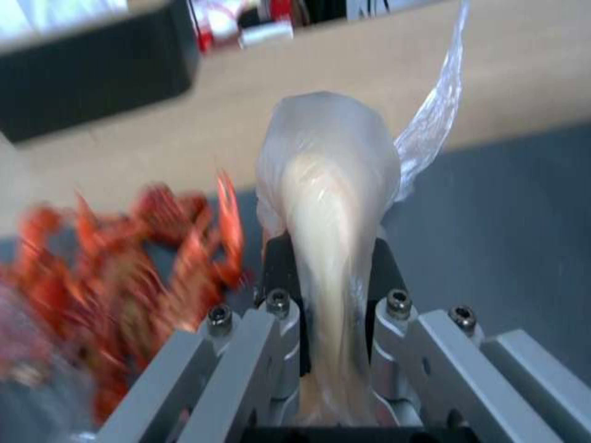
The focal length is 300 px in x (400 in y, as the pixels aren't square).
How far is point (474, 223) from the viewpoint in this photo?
0.460 ft

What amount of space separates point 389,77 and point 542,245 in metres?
0.131

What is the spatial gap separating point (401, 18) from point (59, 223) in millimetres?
282

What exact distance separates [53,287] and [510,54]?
0.288 meters

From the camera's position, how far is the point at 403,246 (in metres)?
0.139

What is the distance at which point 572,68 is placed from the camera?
0.192 m

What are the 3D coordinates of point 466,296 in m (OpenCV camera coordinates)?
(0.070, 0.023, 0.122)

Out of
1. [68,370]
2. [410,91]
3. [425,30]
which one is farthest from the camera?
[425,30]

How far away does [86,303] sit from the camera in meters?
0.113

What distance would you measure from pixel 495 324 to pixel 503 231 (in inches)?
1.47

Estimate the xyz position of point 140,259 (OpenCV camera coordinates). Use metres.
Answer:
(-0.065, 0.012, 0.124)

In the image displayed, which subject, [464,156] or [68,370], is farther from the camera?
[464,156]

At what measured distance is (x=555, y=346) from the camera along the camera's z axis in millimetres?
108

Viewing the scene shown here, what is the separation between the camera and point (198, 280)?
0.411 feet

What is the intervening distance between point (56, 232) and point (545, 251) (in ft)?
0.724

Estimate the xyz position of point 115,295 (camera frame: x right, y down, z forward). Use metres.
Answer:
(-0.069, 0.021, 0.113)

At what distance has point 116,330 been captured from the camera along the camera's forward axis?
10.9cm

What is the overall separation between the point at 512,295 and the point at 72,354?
0.168m

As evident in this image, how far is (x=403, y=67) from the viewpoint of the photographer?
0.732 feet

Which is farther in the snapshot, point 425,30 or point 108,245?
point 425,30

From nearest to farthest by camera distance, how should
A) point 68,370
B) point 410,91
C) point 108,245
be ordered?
point 68,370 < point 108,245 < point 410,91

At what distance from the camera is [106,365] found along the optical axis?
0.349 ft

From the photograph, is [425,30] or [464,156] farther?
[425,30]
